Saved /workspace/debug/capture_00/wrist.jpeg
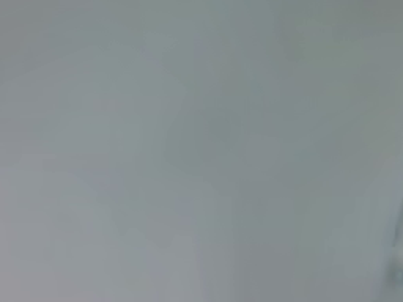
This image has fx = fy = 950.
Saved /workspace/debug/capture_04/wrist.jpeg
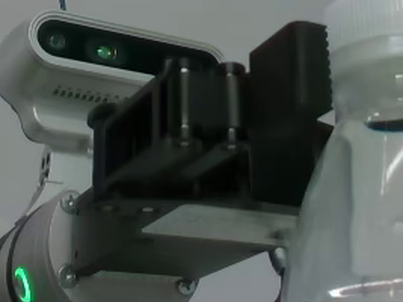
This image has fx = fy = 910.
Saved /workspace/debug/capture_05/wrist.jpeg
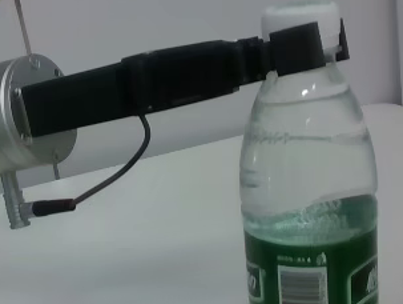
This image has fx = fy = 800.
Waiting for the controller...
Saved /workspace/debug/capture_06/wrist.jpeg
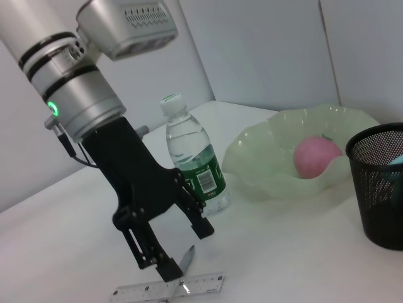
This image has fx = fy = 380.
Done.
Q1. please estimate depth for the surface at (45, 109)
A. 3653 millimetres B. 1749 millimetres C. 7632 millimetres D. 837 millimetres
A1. D

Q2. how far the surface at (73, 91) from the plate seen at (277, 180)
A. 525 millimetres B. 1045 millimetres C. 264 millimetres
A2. C

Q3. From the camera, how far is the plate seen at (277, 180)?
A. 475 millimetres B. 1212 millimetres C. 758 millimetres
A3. A

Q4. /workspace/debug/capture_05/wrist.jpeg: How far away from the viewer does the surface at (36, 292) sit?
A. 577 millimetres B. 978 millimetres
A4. A

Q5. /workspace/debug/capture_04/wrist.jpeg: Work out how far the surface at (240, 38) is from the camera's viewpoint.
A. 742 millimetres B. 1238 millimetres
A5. A

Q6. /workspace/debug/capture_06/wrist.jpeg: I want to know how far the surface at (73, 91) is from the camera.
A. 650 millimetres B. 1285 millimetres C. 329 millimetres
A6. C

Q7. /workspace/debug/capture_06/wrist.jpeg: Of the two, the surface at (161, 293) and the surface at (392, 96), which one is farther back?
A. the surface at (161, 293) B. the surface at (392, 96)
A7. B

